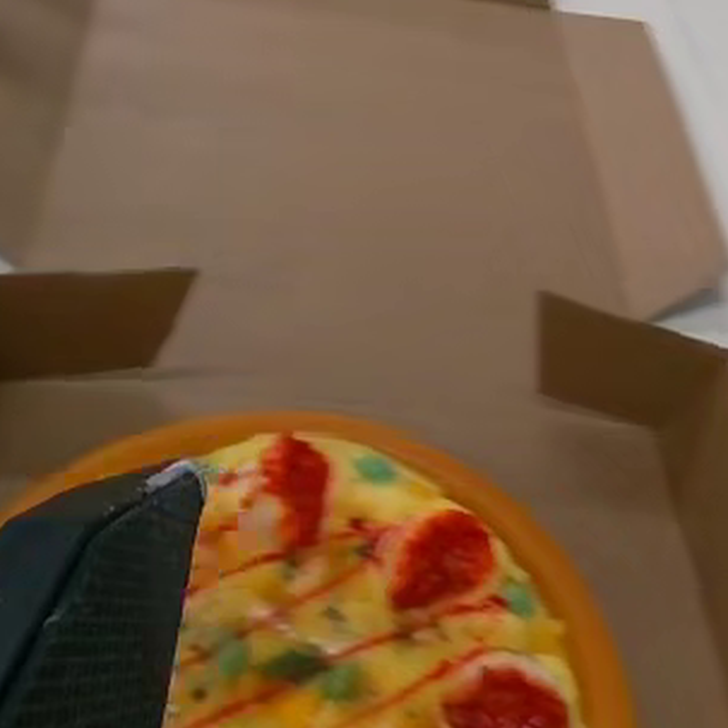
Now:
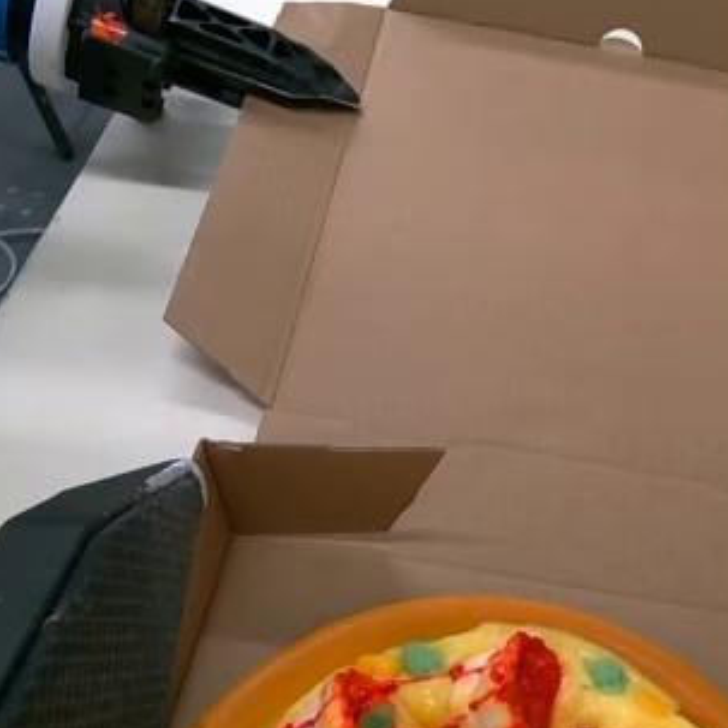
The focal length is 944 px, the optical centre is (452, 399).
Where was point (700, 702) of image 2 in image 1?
[462, 486]
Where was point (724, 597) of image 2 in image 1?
[482, 404]
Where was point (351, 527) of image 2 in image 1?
[113, 365]
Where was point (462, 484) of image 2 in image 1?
[225, 320]
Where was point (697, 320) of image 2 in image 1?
[447, 162]
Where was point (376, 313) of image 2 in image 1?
[122, 163]
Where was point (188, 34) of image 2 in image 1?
moved
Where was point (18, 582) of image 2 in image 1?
on the gripper
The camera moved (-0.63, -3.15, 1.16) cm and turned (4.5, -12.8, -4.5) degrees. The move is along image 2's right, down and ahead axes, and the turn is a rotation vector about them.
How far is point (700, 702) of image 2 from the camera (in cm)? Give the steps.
Same point in image 1: (462, 486)
Lens distortion: small
Without the rotation = (462, 486) rotated by (-4.5, 12.8, 4.5) degrees = (668, 574)
Shift in y = 574 − 702 = -128 px
Pixels from centre = 574 − 399 = 175 px
Depth = (focal length × move down − pixels from centre × move ahead) ÷ shift = (944 × (-3.15) − 175 × 1.16) ÷ (-128) = (-2973.6 − 203) ÷ (-128) = -3176.6 ÷ (-128) = 24.8 cm
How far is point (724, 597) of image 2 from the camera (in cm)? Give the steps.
Same point in image 1: (482, 404)
Lens distortion: small
Without the rotation = (482, 404) rotated by (-4.5, 12.8, 4.5) degrees = (695, 491)
Shift in y = 491 − 597 = -106 px
Pixels from centre = 491 − 399 = 92 px
Depth = (focal length × move down − pixels from centre × move ahead) ÷ shift = (944 × (-3.15) − 92 × 1.16) ÷ (-106) = (-2973.6 − 106.72) ÷ (-106) = -3080.32 ÷ (-106) = 29.1 cm
